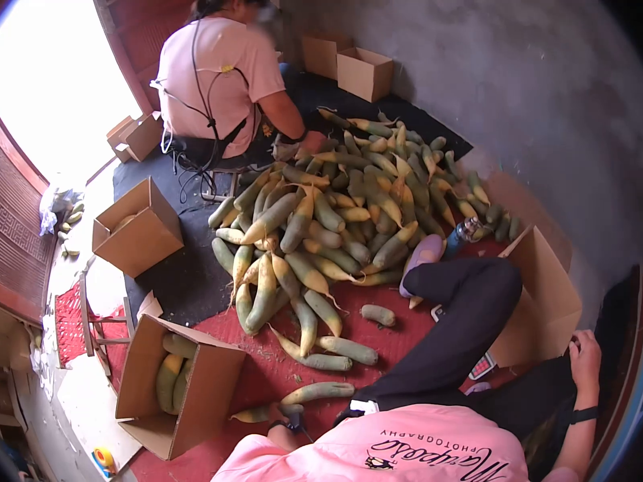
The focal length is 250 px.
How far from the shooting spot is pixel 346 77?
1.507 meters

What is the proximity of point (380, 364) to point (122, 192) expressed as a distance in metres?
1.741

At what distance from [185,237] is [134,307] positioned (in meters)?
0.409

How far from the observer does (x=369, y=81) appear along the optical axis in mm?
1377

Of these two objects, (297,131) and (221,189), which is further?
(221,189)

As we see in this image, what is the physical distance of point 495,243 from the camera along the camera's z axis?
938 millimetres

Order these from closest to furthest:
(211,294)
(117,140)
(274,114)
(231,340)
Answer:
(274,114), (231,340), (211,294), (117,140)

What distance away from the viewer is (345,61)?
1.406 metres

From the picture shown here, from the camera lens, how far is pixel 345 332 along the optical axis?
823mm

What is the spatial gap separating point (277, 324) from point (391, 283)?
1.414ft

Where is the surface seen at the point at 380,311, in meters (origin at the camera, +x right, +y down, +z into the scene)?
(0.197, 0.234, 0.780)

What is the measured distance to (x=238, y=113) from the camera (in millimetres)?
655

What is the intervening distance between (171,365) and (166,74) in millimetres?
903

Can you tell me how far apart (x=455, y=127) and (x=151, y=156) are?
83.71 inches

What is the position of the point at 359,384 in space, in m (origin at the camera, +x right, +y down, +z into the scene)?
(0.128, 0.471, 0.705)

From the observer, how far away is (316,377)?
734 mm

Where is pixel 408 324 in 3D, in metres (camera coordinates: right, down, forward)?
(0.309, 0.293, 0.802)

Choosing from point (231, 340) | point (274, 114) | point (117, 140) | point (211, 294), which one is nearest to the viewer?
point (274, 114)

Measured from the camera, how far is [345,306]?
87.2 cm

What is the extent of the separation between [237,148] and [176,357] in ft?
2.256

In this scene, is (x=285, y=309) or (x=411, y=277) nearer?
(x=411, y=277)

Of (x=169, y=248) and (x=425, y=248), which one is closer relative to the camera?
(x=425, y=248)

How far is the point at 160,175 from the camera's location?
1.234m
